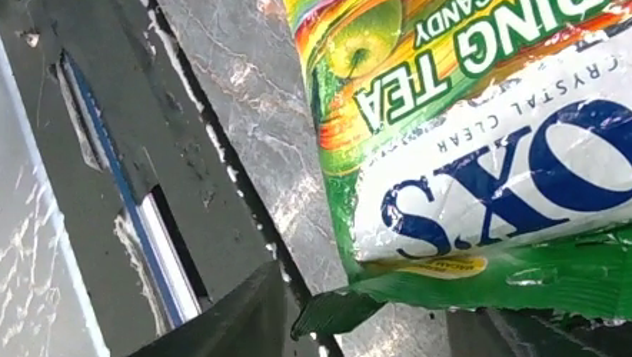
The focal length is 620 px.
Q1. Which is farther away in this picture, point (182, 142) or point (53, 282)?
Options: point (53, 282) | point (182, 142)
A1. point (53, 282)

Q2. Can you tell how far point (180, 234) is from the camera?
Options: 52 mm | 243 mm | 145 mm | 87 mm
A2. 243 mm

Q3. Depth-wise, which is further back, point (107, 190) or point (554, 23)?
Options: point (107, 190) | point (554, 23)
A3. point (107, 190)

Q4. What's the distance to point (235, 199) from the camera position?
Options: 372 mm | 219 mm
A4. 219 mm

